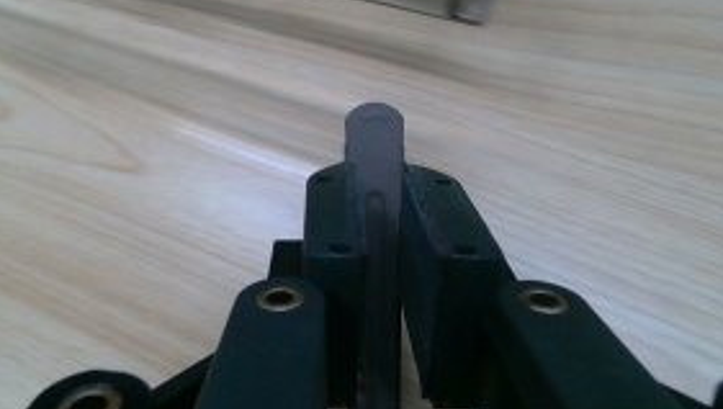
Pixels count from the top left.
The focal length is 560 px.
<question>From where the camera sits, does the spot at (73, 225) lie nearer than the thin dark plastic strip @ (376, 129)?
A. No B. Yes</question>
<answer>A</answer>
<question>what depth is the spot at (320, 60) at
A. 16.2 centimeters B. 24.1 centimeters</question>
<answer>A</answer>
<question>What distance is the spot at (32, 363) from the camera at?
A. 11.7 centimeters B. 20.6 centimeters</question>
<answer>A</answer>
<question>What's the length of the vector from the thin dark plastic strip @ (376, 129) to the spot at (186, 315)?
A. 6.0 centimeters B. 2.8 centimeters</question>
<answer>A</answer>
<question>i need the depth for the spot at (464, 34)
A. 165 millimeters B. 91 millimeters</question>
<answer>A</answer>
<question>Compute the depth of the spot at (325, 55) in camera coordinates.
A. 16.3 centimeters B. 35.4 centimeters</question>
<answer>A</answer>
